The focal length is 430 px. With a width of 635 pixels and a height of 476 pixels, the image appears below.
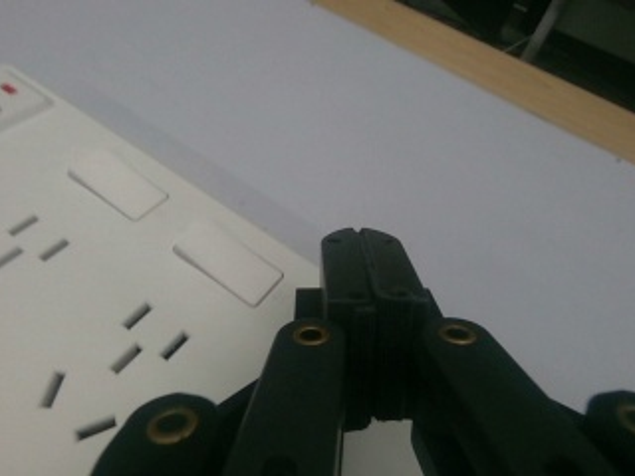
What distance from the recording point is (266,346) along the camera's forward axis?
0.351 feet

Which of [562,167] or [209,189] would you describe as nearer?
[209,189]

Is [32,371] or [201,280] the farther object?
[201,280]

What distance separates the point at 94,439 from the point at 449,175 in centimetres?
16.7

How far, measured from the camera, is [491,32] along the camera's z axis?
1637 millimetres

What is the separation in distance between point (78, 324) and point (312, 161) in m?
0.114

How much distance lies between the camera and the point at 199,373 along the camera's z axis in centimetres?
10.0

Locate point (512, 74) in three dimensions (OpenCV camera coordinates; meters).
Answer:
(0.135, -0.113, 0.299)

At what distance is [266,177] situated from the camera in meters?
0.176

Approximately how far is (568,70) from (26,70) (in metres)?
1.738

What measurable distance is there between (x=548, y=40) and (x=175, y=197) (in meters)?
1.651

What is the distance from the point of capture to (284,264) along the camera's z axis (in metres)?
0.122

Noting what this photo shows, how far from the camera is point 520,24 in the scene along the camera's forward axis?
153.3cm

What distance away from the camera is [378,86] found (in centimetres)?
23.1

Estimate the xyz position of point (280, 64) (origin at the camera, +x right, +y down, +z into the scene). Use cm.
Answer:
(-2.0, -9.3, 23.0)

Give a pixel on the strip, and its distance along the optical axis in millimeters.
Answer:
(38,298), 105 millimeters

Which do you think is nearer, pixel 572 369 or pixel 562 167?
pixel 572 369

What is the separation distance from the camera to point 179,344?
104 millimetres
